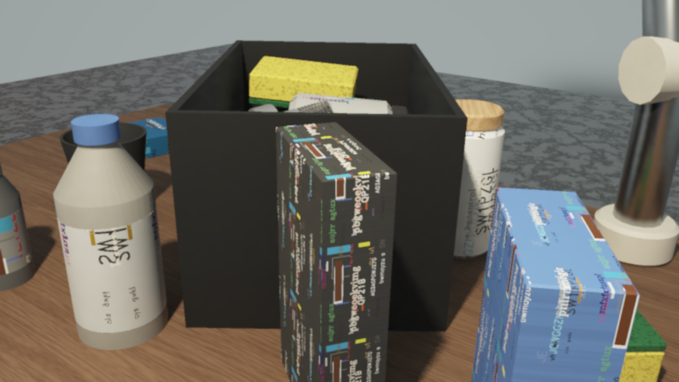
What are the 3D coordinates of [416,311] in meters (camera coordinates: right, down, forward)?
(0.058, 0.091, 0.462)

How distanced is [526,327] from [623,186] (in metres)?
0.423

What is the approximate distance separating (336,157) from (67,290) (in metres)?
0.316

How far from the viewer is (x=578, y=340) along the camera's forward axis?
0.201 m

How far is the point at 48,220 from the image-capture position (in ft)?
2.084

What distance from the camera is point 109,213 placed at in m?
0.402

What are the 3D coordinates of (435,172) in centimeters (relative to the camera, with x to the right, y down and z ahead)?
(6.6, -1.3, 41.8)

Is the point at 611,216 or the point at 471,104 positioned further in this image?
the point at 611,216

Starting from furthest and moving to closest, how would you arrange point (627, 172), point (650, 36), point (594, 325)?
point (627, 172), point (650, 36), point (594, 325)

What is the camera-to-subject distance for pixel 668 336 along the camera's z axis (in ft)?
1.539

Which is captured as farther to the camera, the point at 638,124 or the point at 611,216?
the point at 611,216

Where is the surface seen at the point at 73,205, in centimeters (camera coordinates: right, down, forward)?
(-17.4, 0.9, 39.9)

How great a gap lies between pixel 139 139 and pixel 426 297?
338 mm

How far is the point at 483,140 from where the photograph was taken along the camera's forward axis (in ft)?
1.722

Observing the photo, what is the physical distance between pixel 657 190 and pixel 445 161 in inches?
10.05

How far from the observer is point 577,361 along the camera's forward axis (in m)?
0.204

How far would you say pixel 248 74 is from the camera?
27.06 inches

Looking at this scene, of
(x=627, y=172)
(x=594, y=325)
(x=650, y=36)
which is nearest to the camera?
(x=594, y=325)

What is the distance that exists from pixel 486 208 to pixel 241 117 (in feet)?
0.846

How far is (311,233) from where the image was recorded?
12.50 inches

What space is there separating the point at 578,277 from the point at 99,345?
14.10 inches

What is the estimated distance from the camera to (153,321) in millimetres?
452
